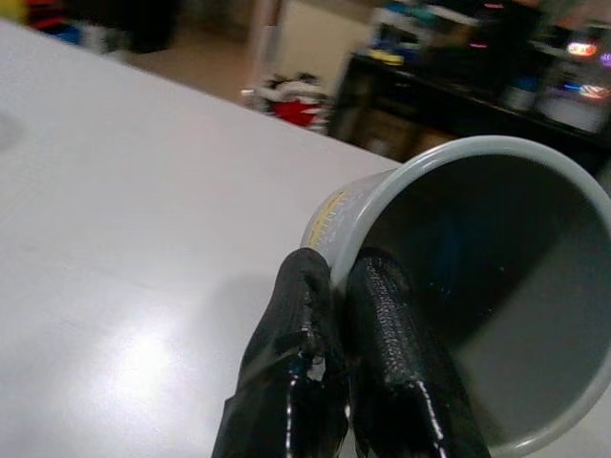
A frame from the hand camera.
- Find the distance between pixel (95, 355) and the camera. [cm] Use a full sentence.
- Pixel (95, 355) sits 22.6 cm from the camera.
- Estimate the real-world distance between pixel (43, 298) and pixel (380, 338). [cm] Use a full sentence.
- The actual distance between pixel (43, 298) and pixel (380, 338) is close to 26.1 cm.
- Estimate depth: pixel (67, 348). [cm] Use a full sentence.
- The camera sees pixel (67, 348) at a depth of 22.5 cm.
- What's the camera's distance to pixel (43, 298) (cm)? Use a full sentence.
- From where the picture was taken, pixel (43, 298) is about 24.9 cm away.
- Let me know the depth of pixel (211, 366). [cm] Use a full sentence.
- In this image, the depth of pixel (211, 366) is roughly 24.2 cm.
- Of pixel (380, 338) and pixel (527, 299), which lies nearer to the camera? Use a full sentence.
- Of pixel (380, 338) and pixel (527, 299), nearest the camera position is pixel (380, 338).
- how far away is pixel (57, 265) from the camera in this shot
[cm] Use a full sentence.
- Along the camera's viewing axis, pixel (57, 265) is 27.4 cm out.
